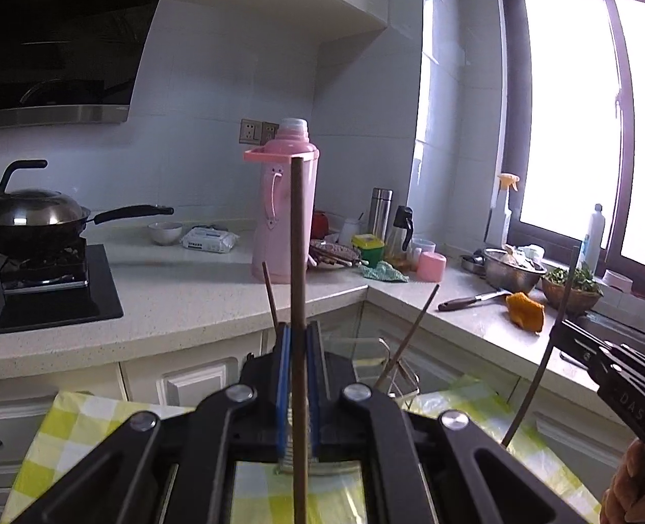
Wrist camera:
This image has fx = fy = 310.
**Question:** Quick one: depth of the brown chopstick at <298, 277>? Answer in centimeters. Leave out the unit.
**Answer:** 12.3

**Question:** How far from the wok at <29, 220> is the worktop at <197, 306>? Answer in centimeters. Leave out the unit.
**Answer:** 38.8

**Question:** Which is farther out, the yellow checked table at <60, 434> or the worktop at <197, 306>?
**Answer:** worktop

